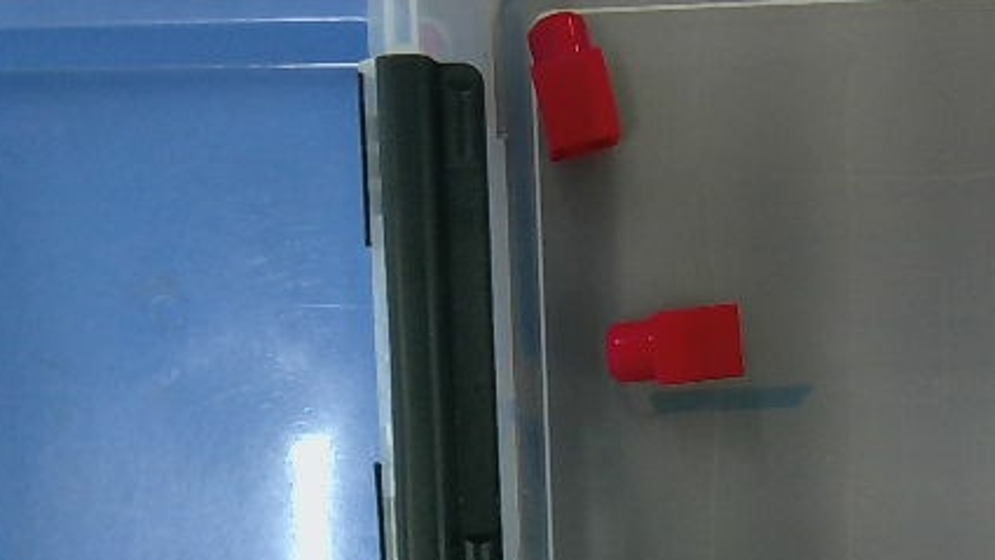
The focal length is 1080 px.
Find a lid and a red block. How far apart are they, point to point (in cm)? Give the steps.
Lid: at (113, 256), depth ≈ 50.7 cm
Red block: at (675, 347), depth ≈ 46.3 cm
Difference in the image plane ≈ 26.1 cm
Depth difference = 50.7 − 46.3 = 4.4 cm
Distance = √(difference in the image plane² + depth difference²) = √(26.1² + 4.4²) = 26.5 cm
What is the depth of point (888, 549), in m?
0.502
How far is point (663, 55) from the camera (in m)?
0.492
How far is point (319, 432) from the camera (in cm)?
50.7
